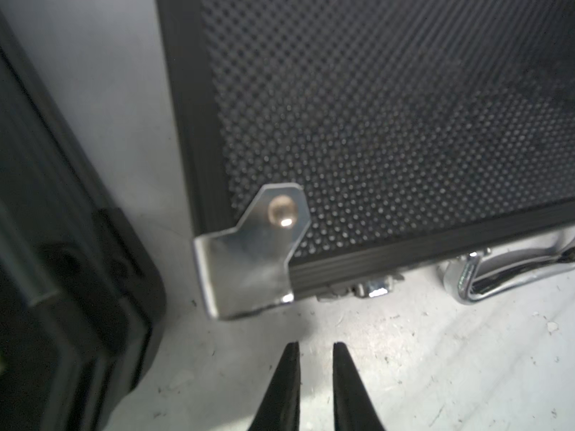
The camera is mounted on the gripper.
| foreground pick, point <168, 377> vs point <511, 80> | Point <511, 80>. |
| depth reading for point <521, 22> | 7.0 cm. |
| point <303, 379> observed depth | 10.5 cm. |
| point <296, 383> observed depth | 8.6 cm. |
